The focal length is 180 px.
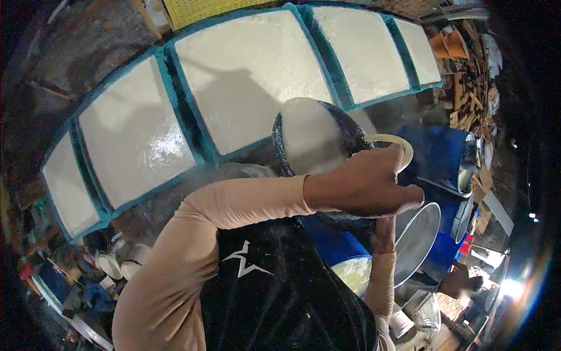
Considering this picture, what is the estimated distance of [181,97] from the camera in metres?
0.499

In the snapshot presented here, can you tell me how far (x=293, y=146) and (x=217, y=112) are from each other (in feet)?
0.887

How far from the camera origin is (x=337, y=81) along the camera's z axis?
0.590m

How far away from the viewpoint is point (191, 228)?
209 millimetres

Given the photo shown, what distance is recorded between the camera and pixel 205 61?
0.487m

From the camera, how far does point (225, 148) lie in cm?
58.1

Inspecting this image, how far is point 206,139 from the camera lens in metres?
0.559

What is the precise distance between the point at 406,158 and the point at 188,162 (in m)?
0.609

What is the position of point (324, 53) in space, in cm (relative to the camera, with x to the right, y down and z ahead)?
(21.7, -47.6, 55.7)

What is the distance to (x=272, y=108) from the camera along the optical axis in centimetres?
58.2

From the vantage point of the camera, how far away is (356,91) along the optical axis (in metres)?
0.611

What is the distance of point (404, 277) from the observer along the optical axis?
1.304m

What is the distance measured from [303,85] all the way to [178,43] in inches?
19.26

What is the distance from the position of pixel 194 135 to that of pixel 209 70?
0.747 feet

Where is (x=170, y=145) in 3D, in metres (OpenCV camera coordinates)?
(-0.339, -0.103, 0.544)

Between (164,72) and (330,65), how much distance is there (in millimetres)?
617

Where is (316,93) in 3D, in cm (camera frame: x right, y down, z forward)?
(17.6, -30.0, 59.4)

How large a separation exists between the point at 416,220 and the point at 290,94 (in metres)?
1.594
